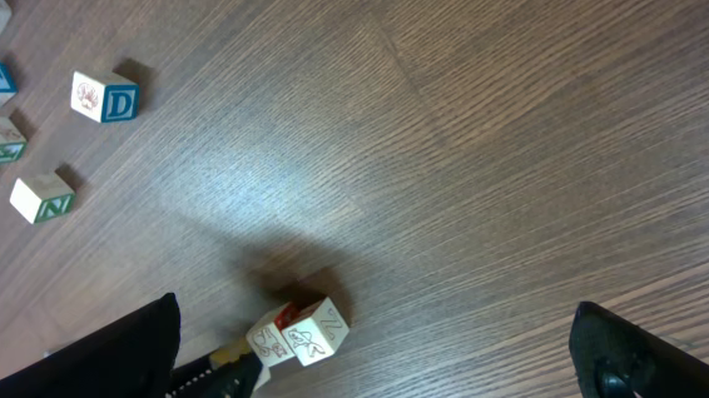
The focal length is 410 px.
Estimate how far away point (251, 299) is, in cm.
32.4
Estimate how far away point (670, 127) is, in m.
0.21
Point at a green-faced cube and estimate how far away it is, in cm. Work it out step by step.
Position in the image: (44, 197)
Edge pixels: (38, 175), (47, 219)
Size in pixels = sqrt((47 - 38)^2 + (219 - 175)^2) = 45 px
Physical size: about 3.9 cm
Depth = focal length * physical size / size in pixels = 410 * 3.9 / 45 = 35.5 cm
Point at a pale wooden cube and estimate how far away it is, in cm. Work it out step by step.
Position in the image: (317, 331)
Edge pixels: (292, 349), (341, 317)
Size in pixels = sqrt((341 - 292)^2 + (349 - 317)^2) = 59 px
Physical size: about 4.0 cm
Depth = focal length * physical size / size in pixels = 410 * 4.0 / 59 = 27.8 cm
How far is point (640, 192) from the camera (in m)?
0.22
